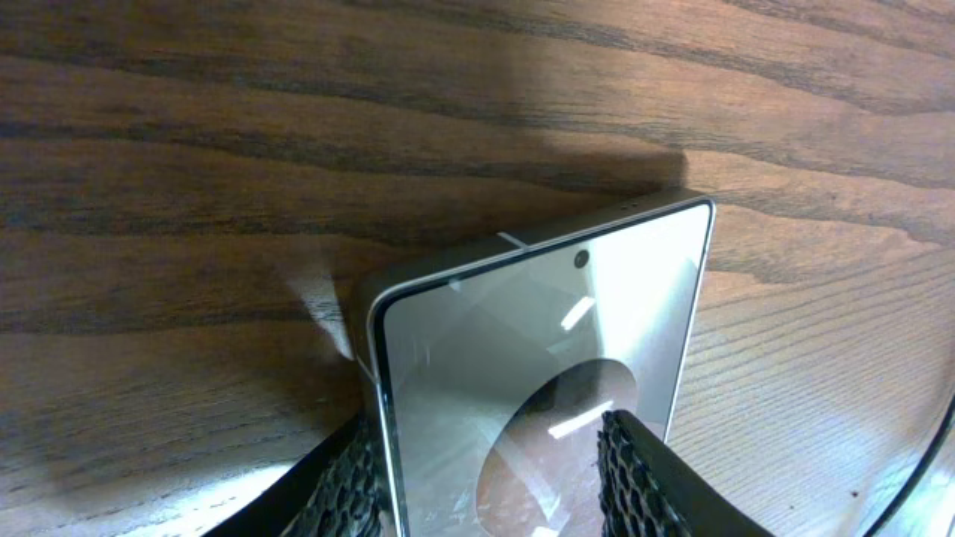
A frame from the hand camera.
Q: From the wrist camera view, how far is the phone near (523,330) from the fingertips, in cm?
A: About 2.8 cm.
